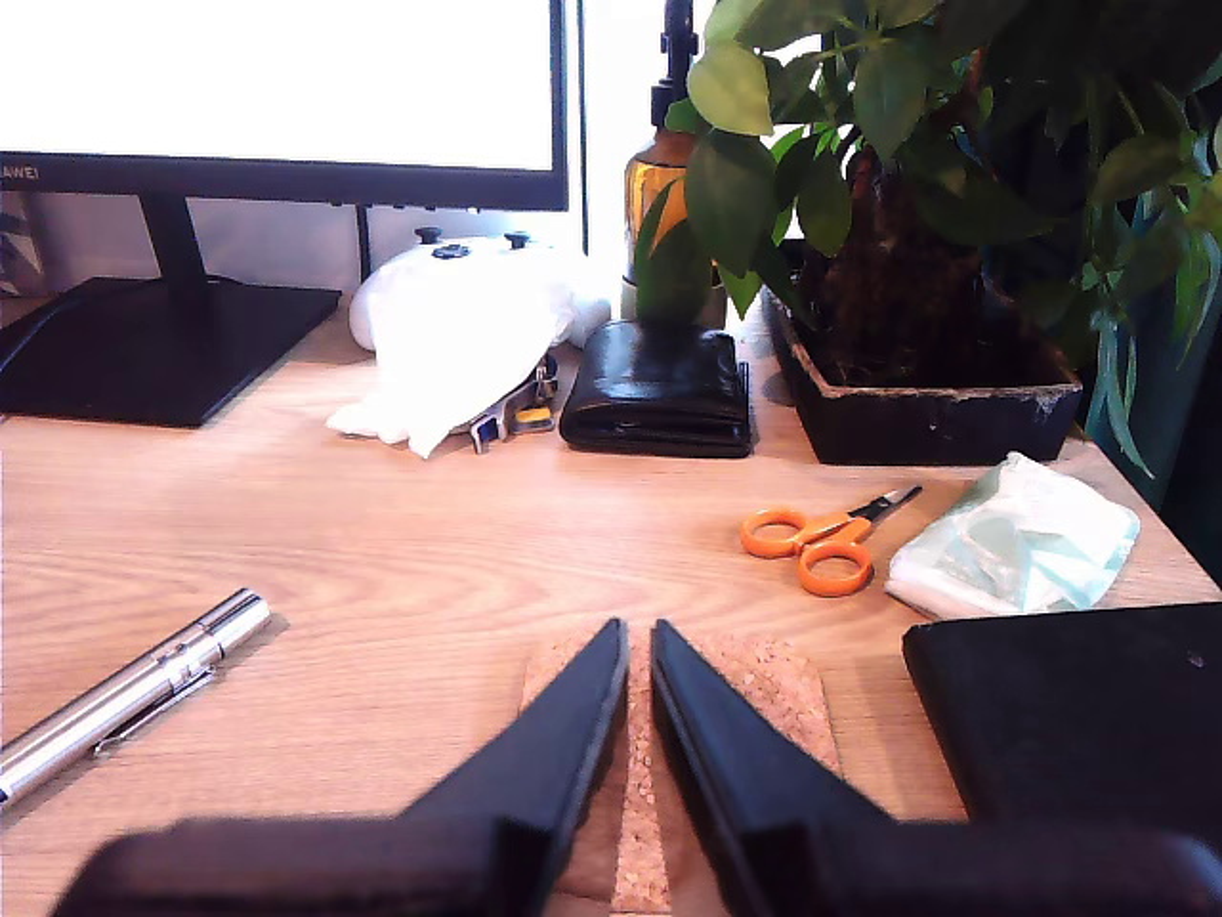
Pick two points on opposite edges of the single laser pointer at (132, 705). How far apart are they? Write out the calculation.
Real size ~ 1.8 cm
Opposite edges: (113, 675), (144, 723)
Size in the image = sqrt((144 - 113)**2 + (723 - 675)**2) = 57 px
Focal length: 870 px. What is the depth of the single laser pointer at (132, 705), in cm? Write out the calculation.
Distance = focal length * real size / size in the image = 870 * 1.8 / 57 = 27.5 cm
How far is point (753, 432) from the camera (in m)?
0.438
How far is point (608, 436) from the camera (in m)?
0.419
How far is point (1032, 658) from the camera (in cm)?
27.0
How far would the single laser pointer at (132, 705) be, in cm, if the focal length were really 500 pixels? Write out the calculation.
Distance = focal length * real size / size in the image = 500 * 1.8 / 57 = 15.8 cm
